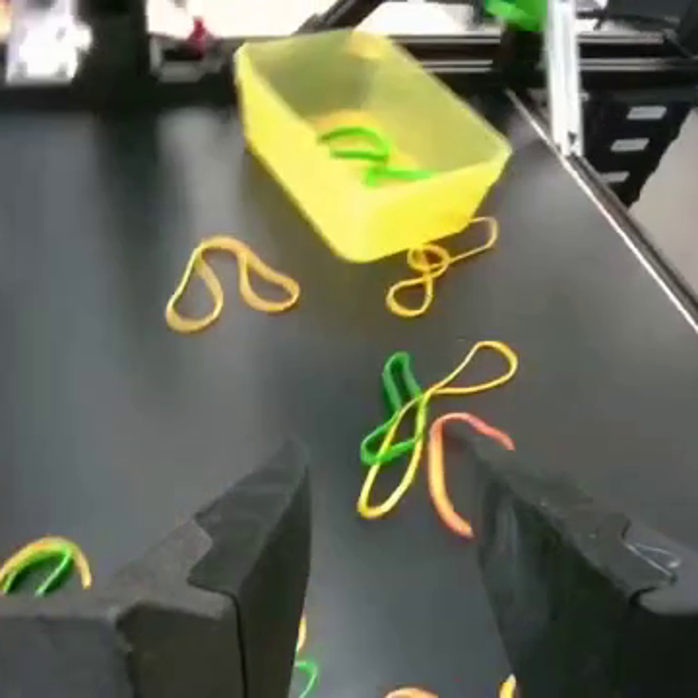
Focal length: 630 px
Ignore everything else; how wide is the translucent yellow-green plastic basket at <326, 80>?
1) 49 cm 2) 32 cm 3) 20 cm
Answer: 3
